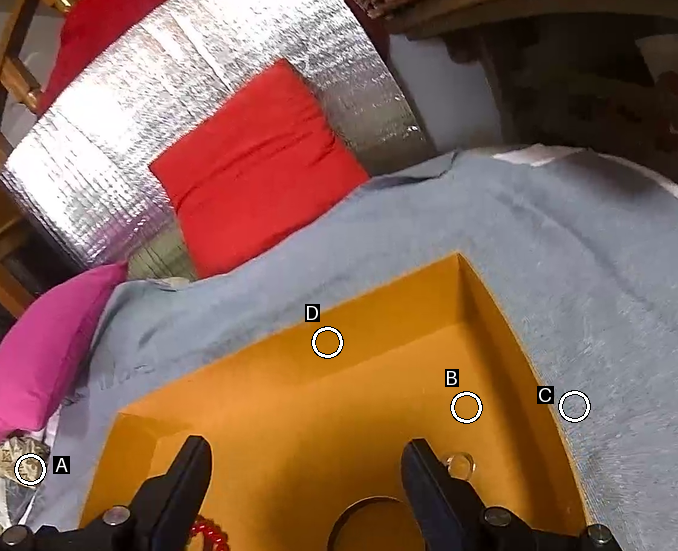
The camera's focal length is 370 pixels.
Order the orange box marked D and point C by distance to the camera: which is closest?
point C

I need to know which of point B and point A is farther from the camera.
point A

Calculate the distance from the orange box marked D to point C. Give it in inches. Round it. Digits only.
7

